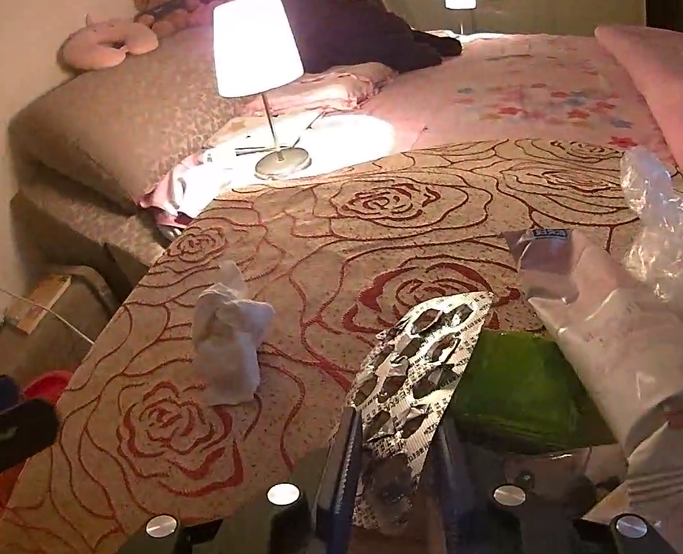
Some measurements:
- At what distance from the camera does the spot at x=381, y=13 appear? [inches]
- Around 49.8 inches
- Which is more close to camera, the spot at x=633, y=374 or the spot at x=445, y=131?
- The spot at x=633, y=374
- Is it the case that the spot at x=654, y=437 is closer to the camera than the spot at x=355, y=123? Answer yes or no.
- Yes
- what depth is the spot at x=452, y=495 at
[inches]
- Around 2.7 inches
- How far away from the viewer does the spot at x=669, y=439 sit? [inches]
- Around 2.6 inches
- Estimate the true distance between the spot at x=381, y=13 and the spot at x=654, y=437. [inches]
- Around 62.2 inches
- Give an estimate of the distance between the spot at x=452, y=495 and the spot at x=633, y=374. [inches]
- Around 2.2 inches
